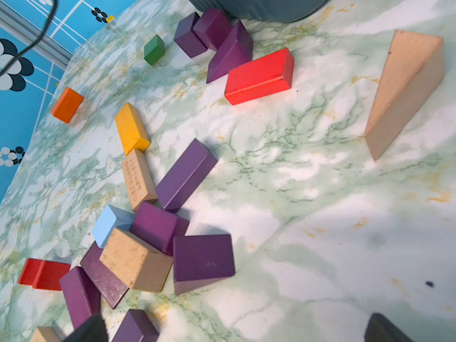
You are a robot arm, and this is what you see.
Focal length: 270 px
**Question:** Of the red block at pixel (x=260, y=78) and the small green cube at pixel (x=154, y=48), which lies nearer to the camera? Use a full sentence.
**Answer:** Of the two, the red block at pixel (x=260, y=78) and the small green cube at pixel (x=154, y=48), the one nearest the camera is the red block.

